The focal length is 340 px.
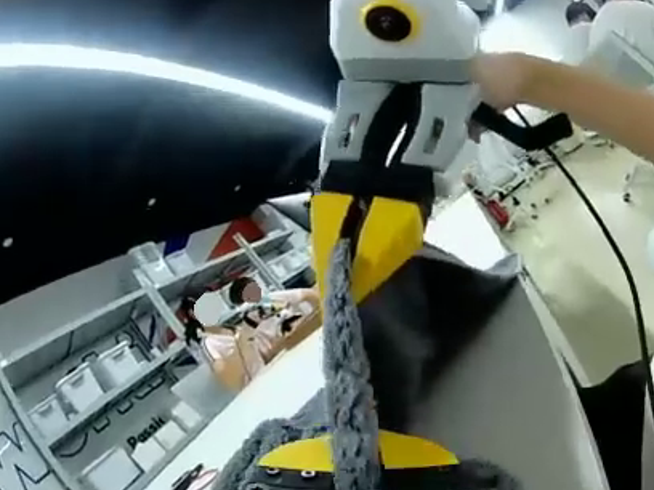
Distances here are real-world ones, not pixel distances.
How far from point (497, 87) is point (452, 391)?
0.21 meters

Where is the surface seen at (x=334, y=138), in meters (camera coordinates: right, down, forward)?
(0.003, -0.058, 0.180)

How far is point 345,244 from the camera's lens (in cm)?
15.0

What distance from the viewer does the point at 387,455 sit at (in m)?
0.08

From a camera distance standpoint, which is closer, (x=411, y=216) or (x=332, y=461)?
(x=332, y=461)

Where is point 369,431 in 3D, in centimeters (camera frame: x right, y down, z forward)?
(1.2, 5.5, 8.9)

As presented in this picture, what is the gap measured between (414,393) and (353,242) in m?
0.15

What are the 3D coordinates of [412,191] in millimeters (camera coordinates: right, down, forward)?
(38, -25, 149)

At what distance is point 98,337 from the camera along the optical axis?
91.07 inches

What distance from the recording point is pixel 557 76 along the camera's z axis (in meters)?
0.19

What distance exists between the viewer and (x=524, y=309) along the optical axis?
22.6cm

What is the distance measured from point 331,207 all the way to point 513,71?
164 millimetres

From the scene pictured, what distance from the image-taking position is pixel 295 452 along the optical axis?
8.7 centimetres

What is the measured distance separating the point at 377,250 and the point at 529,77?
0.18 meters

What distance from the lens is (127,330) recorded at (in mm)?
2647

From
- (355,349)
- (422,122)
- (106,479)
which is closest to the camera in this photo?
(355,349)

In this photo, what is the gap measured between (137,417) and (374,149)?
2982 millimetres

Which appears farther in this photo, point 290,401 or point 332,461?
point 290,401

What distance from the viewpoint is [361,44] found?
0.16 metres

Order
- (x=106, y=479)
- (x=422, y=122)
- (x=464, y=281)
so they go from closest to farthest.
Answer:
(x=422, y=122) < (x=464, y=281) < (x=106, y=479)

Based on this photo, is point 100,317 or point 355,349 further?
point 100,317

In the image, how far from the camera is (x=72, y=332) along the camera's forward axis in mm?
1872

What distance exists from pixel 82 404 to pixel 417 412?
227.8cm
